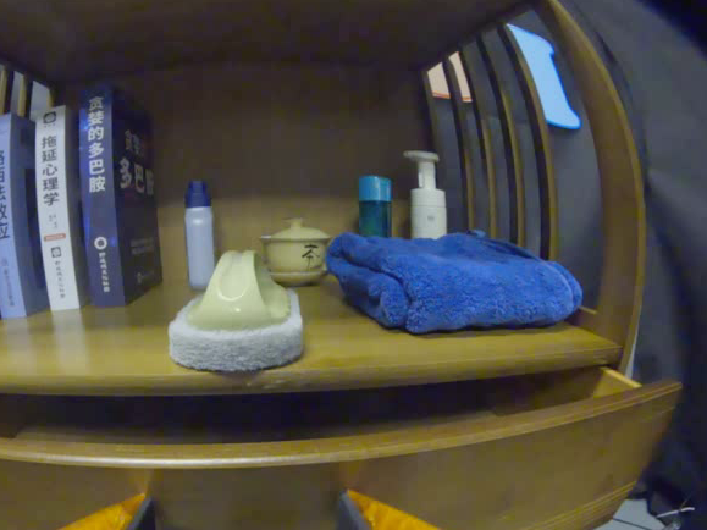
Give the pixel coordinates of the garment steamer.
I can't spot any garment steamer.
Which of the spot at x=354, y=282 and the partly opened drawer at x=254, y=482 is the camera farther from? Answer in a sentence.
Looking at the spot at x=354, y=282 and the partly opened drawer at x=254, y=482, the one further back is the spot at x=354, y=282.
